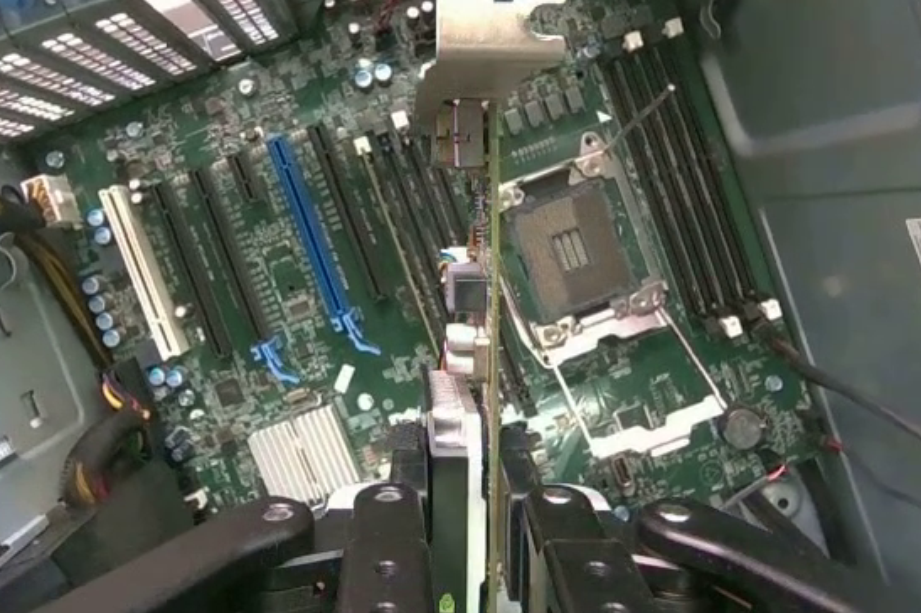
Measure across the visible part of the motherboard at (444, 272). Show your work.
True size ≈ 30.7 cm
Endpoints: (150, 390), (728, 160)
Size in the image = √((728 - 150)² + (390 - 160)²) = 622 px
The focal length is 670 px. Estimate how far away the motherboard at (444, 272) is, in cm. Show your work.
Depth = focal length · true size / size in the image = 670 · 30.7 / 622 = 33.1 cm
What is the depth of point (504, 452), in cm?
13.9
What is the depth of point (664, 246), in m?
0.327
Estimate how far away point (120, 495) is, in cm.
26.2
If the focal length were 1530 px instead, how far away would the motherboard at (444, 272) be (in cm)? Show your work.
Depth = focal length · true size / size in the image = 1530 · 30.7 / 622 = 75.5 cm
